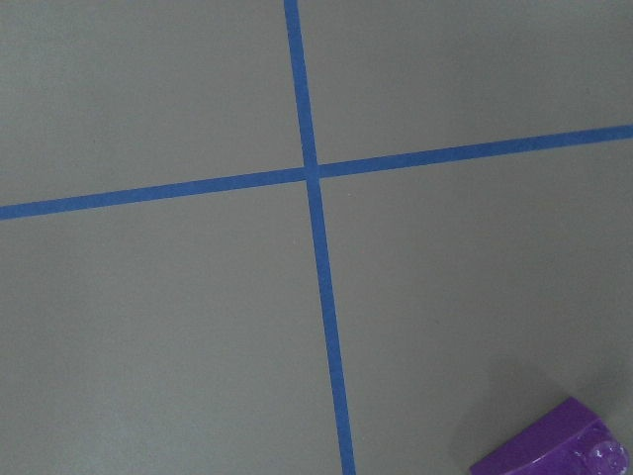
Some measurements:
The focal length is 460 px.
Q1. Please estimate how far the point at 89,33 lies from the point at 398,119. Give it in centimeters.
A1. About 23.2 cm

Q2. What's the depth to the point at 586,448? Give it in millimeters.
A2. About 297 mm

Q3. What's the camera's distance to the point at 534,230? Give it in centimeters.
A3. About 33.1 cm

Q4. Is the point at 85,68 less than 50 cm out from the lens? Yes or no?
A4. Yes

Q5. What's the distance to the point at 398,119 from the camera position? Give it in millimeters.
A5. About 329 mm

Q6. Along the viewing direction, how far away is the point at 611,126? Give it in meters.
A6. About 0.325 m

